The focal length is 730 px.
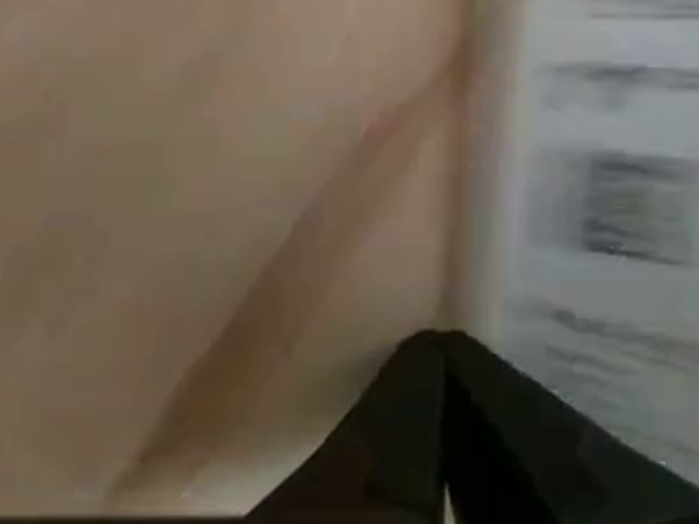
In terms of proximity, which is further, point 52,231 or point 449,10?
point 449,10

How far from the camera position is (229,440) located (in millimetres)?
94

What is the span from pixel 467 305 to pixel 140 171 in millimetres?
60

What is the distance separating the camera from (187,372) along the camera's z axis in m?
0.087

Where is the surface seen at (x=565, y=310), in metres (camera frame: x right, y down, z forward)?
(0.034, 0.008, 0.115)

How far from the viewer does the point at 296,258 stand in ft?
0.305

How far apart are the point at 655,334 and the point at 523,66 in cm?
4.7

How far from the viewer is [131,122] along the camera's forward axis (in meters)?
0.074

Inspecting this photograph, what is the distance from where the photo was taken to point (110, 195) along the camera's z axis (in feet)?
0.244

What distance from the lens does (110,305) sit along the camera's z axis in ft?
0.257

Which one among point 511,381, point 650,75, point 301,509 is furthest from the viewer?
point 650,75

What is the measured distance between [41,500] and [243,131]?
4.6 cm

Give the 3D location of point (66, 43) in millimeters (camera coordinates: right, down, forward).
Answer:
(-26, -20, 67)

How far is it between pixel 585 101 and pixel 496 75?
16 mm

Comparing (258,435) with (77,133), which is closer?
(77,133)

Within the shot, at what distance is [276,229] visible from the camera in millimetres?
90

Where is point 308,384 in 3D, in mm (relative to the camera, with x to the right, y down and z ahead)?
(-6, 17, 100)

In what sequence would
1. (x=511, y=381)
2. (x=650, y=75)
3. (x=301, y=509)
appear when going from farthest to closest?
(x=650, y=75)
(x=511, y=381)
(x=301, y=509)

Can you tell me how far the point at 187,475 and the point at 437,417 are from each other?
34 mm

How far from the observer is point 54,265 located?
0.073 m

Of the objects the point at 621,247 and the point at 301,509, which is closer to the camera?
the point at 301,509

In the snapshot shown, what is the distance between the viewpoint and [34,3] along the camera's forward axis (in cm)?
6.4
